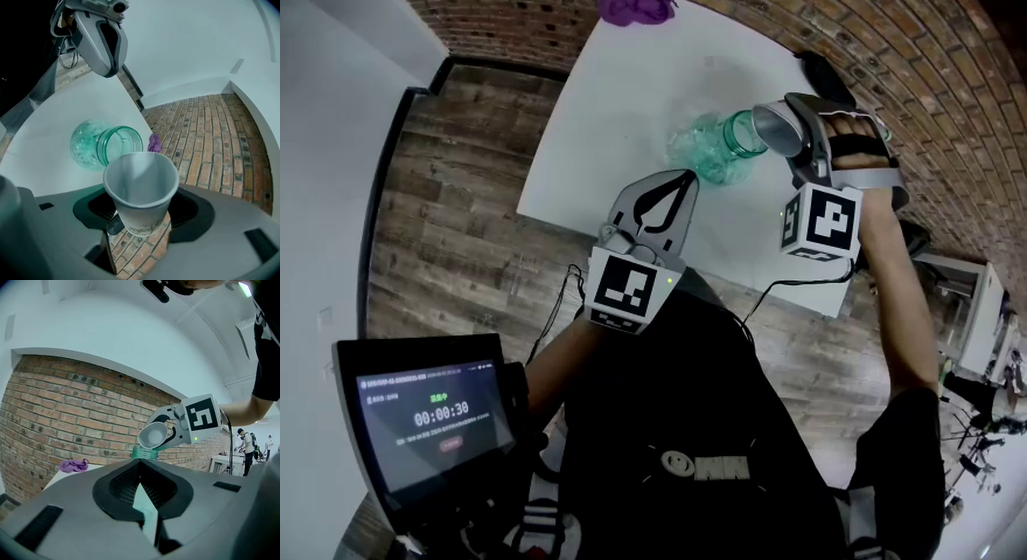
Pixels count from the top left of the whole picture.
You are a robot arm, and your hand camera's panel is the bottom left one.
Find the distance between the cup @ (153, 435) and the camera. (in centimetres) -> Somewhere near 22.7 centimetres.
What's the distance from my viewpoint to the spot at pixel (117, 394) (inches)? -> About 23.1 inches from the camera.
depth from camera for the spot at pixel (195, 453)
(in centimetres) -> It's roughly 97.3 centimetres from the lens.
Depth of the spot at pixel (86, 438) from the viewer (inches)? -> I'd estimate 18.7 inches.
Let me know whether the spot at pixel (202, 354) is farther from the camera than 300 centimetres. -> no
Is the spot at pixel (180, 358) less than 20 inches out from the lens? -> no
